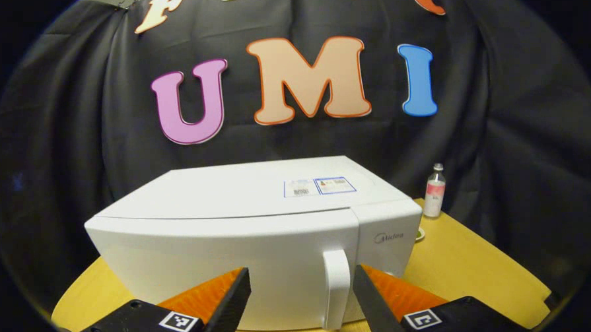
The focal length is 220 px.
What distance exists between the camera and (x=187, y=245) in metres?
0.16

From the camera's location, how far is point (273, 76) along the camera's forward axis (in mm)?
594

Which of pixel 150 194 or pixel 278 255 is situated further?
pixel 150 194

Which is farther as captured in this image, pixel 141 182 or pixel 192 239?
pixel 141 182

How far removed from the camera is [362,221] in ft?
0.55

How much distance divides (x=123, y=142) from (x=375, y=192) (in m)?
0.88

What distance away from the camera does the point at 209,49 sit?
57.6 cm

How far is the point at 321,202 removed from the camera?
0.653 feet

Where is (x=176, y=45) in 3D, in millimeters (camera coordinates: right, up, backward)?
(-436, 518, -566)

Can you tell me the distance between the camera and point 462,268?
0.989ft

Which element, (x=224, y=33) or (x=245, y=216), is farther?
(x=224, y=33)

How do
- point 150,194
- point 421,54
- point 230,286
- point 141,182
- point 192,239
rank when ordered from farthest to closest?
point 141,182 → point 421,54 → point 150,194 → point 192,239 → point 230,286

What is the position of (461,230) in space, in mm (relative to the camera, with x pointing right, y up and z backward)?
(483, -202, -442)

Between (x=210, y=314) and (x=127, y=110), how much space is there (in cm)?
87.7

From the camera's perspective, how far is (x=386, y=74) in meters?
0.59

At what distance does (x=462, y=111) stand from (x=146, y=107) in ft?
3.79

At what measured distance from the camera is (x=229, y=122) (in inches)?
24.86

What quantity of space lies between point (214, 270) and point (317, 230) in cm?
11.1

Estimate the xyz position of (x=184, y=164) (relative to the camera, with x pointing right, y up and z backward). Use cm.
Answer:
(-38.6, 1.0, -66.4)

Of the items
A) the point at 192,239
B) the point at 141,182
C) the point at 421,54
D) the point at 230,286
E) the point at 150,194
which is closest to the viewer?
the point at 230,286

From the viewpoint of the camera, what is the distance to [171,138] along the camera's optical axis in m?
0.64

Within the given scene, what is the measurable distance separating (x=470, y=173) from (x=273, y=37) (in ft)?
3.06

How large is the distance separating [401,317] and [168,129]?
31.08 inches
